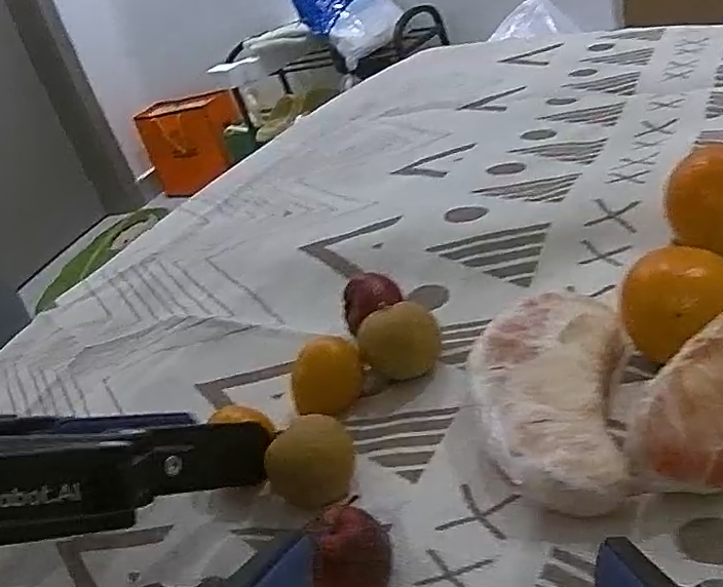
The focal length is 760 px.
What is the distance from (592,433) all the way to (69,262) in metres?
2.705

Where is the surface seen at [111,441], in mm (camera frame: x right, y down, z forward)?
(-56, 32, 163)

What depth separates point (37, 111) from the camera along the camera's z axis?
2603mm

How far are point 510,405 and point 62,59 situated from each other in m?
2.710

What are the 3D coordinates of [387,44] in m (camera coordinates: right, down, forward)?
(0.056, -0.630, 1.872)

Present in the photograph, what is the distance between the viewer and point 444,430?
229 millimetres

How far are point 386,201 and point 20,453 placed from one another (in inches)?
9.70

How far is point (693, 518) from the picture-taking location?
0.168 m

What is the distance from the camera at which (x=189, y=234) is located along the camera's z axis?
42.4 centimetres

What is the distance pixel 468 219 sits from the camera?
31.4cm

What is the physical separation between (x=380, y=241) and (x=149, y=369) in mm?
112

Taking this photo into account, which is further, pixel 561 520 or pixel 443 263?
pixel 443 263

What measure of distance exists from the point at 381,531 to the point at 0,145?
2.711m

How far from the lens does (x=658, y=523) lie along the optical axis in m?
0.171

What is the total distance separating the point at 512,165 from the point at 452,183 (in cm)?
3.0

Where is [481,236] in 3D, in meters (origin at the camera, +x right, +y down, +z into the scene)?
(0.047, -0.023, 0.300)

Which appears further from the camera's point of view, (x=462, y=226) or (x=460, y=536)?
(x=462, y=226)

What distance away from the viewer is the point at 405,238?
0.321 meters

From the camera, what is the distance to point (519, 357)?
217 mm

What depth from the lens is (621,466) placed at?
18.0 cm

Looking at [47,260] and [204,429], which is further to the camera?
[47,260]

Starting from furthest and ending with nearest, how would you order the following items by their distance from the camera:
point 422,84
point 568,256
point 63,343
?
point 422,84
point 63,343
point 568,256

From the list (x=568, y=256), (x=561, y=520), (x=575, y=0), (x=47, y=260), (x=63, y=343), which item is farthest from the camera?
(x=47, y=260)
